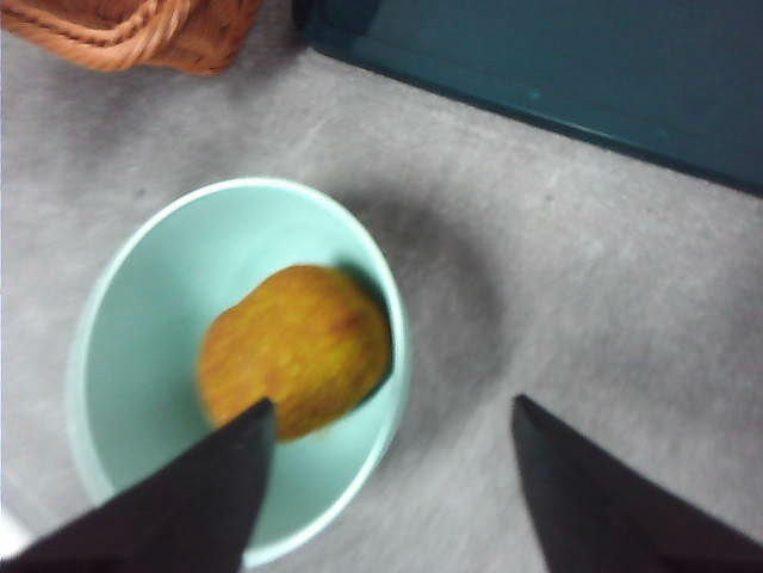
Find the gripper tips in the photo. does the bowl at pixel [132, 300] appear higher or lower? In the photo, the bowl at pixel [132, 300] appears higher than the gripper tips.
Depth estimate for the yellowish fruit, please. It's 18 cm away.
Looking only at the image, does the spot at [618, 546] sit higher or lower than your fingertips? In the image, the spot at [618, 546] appears lower than the fingertips.
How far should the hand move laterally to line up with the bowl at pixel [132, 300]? About 9 cm to the left.
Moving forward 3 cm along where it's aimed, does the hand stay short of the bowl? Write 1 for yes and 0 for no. 1
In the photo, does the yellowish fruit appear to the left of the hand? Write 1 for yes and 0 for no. 1
